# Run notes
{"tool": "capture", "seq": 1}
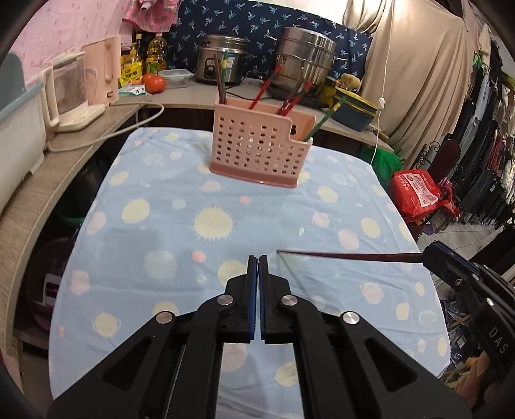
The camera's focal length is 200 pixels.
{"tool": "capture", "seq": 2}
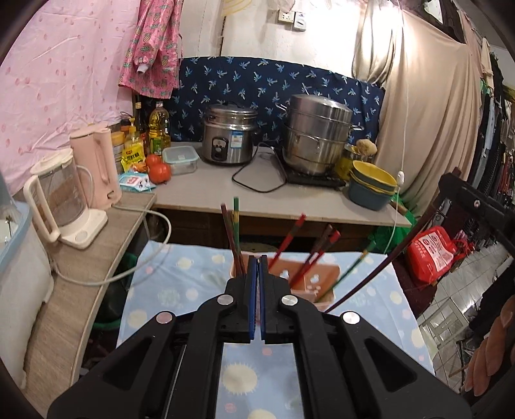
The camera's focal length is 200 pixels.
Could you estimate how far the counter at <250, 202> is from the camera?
670 millimeters
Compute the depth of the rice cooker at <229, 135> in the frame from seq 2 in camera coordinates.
782 millimeters
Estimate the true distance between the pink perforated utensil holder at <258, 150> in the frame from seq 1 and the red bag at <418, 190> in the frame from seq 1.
1045 millimeters
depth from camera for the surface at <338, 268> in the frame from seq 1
294 millimeters
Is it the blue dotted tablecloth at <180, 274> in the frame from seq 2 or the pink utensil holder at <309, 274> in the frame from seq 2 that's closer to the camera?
The pink utensil holder
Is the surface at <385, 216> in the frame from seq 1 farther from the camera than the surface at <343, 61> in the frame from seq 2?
No
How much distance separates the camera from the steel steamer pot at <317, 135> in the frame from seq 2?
711 millimeters
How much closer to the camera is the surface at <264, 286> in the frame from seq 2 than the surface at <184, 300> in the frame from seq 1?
128 millimeters
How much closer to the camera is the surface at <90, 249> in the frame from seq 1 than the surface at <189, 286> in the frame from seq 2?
189 millimeters
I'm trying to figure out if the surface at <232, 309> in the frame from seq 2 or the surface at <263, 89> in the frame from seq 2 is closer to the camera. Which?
The surface at <232, 309> in the frame from seq 2
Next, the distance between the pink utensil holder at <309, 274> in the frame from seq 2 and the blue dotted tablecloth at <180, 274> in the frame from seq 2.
298 millimeters
